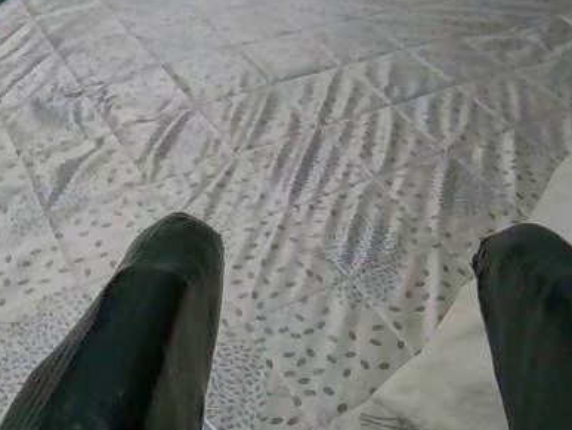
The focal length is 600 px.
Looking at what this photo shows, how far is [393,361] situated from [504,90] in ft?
1.43

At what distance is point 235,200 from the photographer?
608mm

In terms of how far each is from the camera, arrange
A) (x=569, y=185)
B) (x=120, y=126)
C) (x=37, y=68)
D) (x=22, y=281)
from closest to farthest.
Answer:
(x=569, y=185), (x=22, y=281), (x=120, y=126), (x=37, y=68)

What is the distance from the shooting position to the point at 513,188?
63.2cm

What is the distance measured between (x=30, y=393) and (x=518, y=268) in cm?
6.6

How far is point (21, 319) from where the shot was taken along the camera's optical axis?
50.3 centimetres

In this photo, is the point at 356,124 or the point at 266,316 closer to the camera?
the point at 266,316

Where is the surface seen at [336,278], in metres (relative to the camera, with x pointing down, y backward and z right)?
(0.057, -0.539, 0.045)

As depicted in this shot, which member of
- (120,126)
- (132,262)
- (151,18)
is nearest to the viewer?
(132,262)

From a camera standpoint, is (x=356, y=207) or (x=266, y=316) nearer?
(x=266, y=316)

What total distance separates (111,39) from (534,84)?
0.56m

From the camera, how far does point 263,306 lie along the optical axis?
20.32 inches

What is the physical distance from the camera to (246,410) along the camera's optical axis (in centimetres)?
45.0

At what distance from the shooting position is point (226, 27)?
85.2cm

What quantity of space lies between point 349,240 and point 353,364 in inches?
5.28

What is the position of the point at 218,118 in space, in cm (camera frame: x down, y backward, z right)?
(-11.0, -70.1, -7.8)

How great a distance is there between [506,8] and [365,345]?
2.166 ft

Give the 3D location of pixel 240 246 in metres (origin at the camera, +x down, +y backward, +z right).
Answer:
(0.029, -0.564, -0.042)

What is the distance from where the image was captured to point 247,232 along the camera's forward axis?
1.891ft

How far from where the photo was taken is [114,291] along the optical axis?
0.07 metres

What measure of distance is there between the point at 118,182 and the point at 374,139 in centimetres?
28.1

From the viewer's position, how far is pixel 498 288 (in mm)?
95

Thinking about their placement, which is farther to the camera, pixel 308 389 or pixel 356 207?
pixel 356 207
